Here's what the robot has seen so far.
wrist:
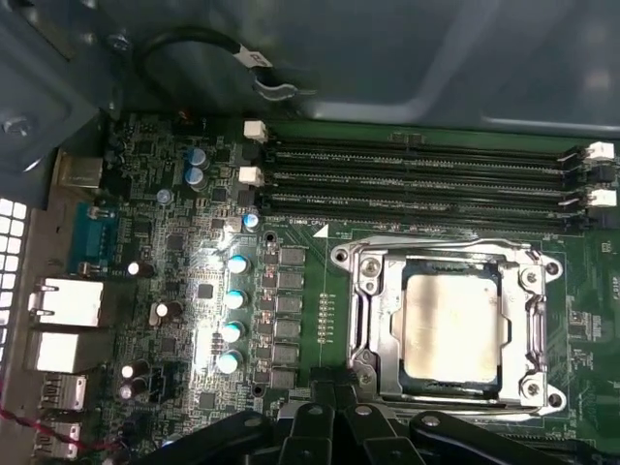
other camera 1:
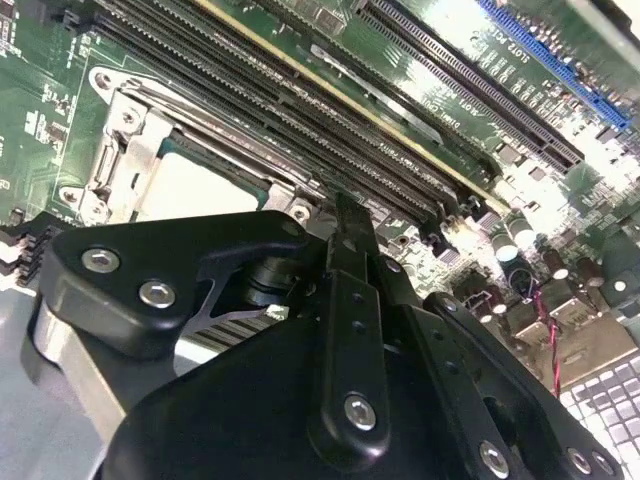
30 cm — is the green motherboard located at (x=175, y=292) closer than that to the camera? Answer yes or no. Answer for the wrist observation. yes
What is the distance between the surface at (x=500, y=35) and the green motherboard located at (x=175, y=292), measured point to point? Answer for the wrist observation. ~15.9 cm
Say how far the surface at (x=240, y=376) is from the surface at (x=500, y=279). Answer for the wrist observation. roughly 12.0 cm
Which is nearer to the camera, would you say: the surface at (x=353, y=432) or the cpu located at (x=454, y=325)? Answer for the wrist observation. The surface at (x=353, y=432), by the look of it.
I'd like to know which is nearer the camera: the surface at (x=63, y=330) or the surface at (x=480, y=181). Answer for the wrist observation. The surface at (x=63, y=330), by the look of it.
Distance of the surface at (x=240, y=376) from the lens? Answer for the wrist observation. About 16.7 cm.
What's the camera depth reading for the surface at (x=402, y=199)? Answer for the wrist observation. Close to 17.5 cm.
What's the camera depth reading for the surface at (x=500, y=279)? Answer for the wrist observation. The depth is 16.5 cm.
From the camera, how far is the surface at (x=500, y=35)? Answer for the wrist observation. Roughly 12.1 cm from the viewpoint.
